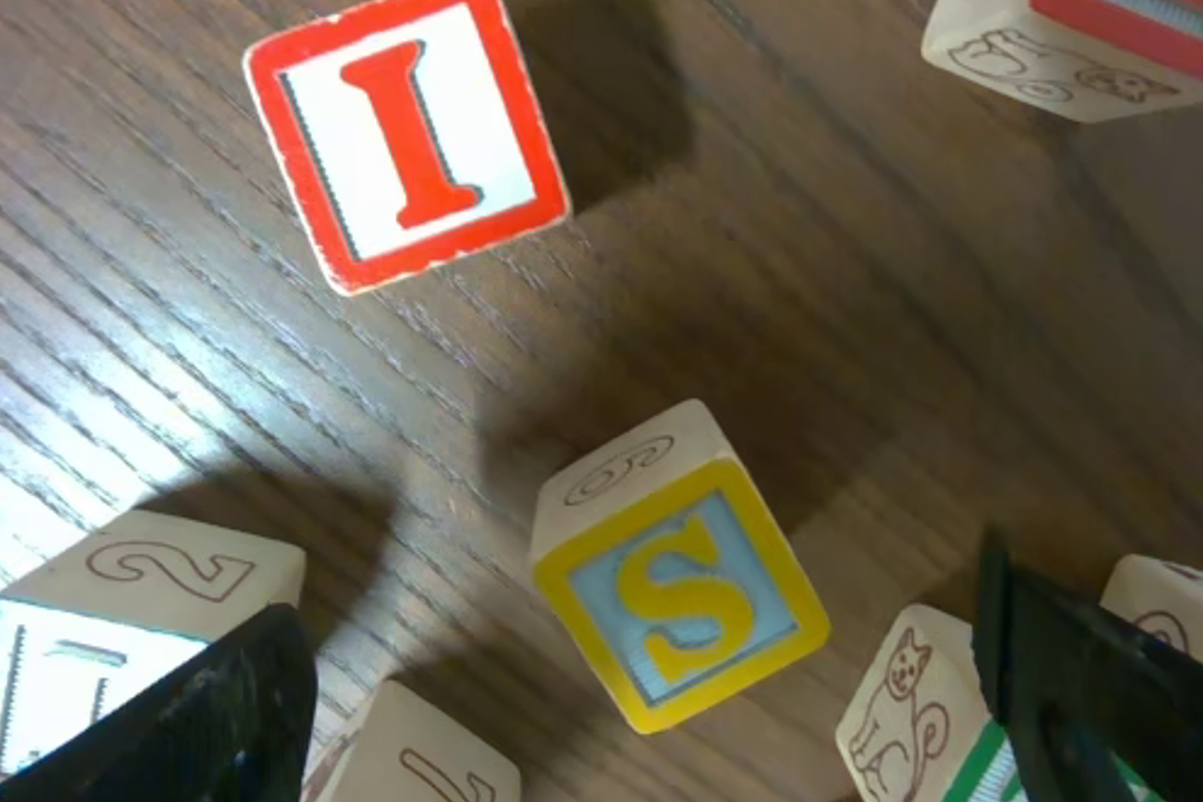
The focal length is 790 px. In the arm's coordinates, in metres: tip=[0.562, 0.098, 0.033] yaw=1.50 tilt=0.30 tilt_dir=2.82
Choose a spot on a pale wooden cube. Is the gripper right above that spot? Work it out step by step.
Pale wooden cube: at (404, 757)
Spot straight below the gripper: (616, 631)
Gap right in the picture ~ -0.032 m
Gap up in the picture ~ -0.028 m
Picture right, in the arm's axes = (cos(yaw), sin(yaw)) = (cos(1.50), sin(1.50)) = (0.071, 0.997)
Picture up, in the arm's axes = (-sin(yaw), cos(yaw)) = (-0.997, 0.071)
Move = gap right * picture right + gap up * picture up = -0.032 * (0.071, 0.997) + (-0.028) * (-0.997, 0.071) = (0.026, -0.034) m
Goal = tip + move = (0.562, 0.098) + (0.026, -0.034) = (0.588, 0.064) m
Distance to move = sqrt(0.026**2 + (-0.034)**2) = 0.043 m
Lined up (within 0.02 m)? 0.043 >= 0.02, so no
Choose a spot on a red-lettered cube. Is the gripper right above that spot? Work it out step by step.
Red-lettered cube: at (394, 98)
Spot straight below the gripper: (616, 631)
Gap right in the picture ~ -0.026 m
Gap up in the picture ~ 0.065 m
Picture right, in the arm's axes = (cos(yaw), sin(yaw)) = (cos(1.50), sin(1.50)) = (0.071, 0.997)
Picture up, in the arm's axes = (-sin(yaw), cos(yaw)) = (-0.997, 0.071)
Move = gap right * picture right + gap up * picture up = -0.026 * (0.071, 0.997) + 0.065 * (-0.997, 0.071) = (-0.067, -0.021) m
Goal = tip + move = (0.562, 0.098) + (-0.067, -0.021) = (0.495, 0.077) m
Distance to move = sqrt((-0.067)**2 + (-0.021)**2) = 0.070 m
Lined up (within 0.02 m)? 0.070 >= 0.02, so no
